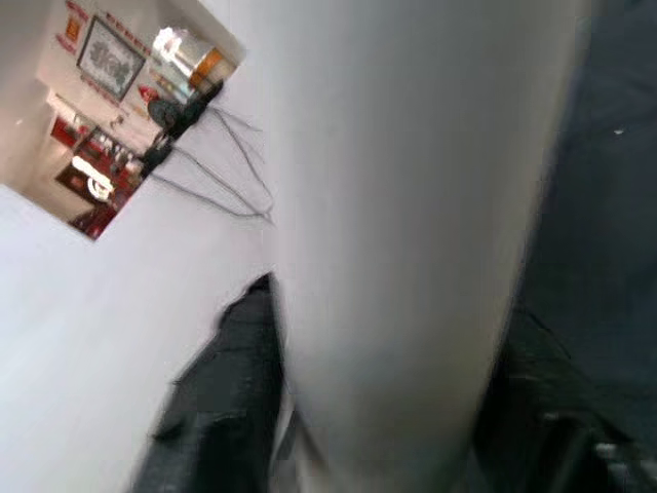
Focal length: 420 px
lens-to-spot at pixel (294, 347) distance (millimetres): 63
distance from the spot at pixel (500, 413) to the spot at pixel (368, 316) (millimetres): 32
sensor-to-spot at pixel (368, 316) distance (millimetres): 53
depth at the spot at pixel (500, 413) (millimetres): 66
